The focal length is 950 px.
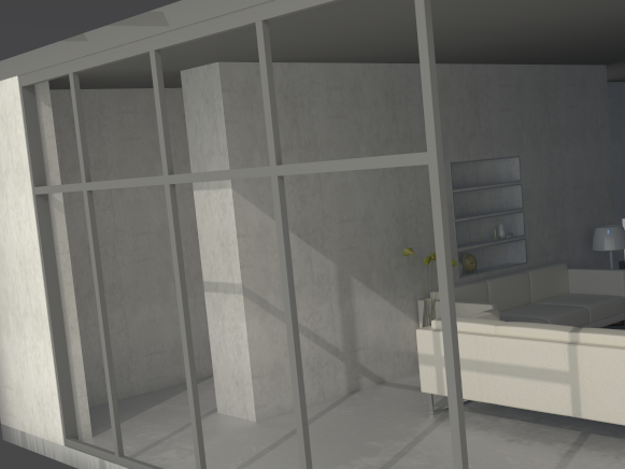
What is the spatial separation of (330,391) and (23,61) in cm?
314

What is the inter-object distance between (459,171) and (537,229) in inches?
39.5

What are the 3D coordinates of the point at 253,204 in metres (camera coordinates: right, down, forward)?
(-0.41, -0.21, 6.74)

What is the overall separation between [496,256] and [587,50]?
2.06 metres

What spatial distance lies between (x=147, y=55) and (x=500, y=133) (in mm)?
3647

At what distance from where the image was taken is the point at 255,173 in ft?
15.0

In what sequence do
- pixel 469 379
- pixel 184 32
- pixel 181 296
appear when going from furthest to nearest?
pixel 469 379 → pixel 181 296 → pixel 184 32

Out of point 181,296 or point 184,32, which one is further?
point 181,296

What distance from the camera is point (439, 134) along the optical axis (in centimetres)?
366

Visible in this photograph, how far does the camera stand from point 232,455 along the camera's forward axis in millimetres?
6004

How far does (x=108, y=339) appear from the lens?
604cm

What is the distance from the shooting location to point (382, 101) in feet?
24.6

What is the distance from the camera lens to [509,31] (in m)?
6.10

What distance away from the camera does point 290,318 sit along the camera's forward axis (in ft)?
14.8

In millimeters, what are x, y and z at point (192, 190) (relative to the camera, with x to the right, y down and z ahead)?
(-1026, -373, 8343)

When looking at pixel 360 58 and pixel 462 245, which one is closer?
pixel 360 58

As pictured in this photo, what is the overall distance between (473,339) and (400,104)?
2.38 meters

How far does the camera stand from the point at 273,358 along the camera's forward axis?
22.5ft

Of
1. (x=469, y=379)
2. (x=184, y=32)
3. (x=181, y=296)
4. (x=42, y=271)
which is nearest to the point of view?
(x=184, y=32)

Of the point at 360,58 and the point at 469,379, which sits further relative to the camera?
the point at 360,58

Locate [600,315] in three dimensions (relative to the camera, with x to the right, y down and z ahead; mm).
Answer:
(2459, 693, 7952)

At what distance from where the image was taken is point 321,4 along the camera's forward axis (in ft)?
13.4

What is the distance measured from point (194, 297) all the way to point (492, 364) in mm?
3256
